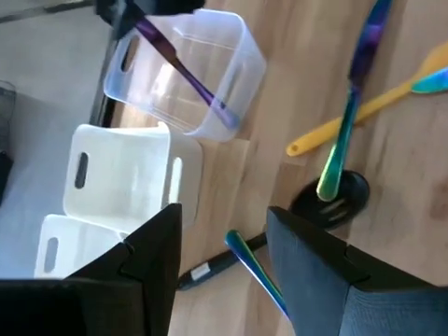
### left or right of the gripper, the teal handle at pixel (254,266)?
For alignment with the teal handle at pixel (254,266), the direction of travel is right.

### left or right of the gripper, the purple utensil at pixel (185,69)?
For alignment with the purple utensil at pixel (185,69), the direction of travel is left.

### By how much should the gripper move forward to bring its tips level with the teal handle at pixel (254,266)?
The teal handle at pixel (254,266) lies ahead of the gripper tips, along the gripper axis, by 17.8 centimetres.

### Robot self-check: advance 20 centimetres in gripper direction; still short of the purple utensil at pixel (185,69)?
Yep.

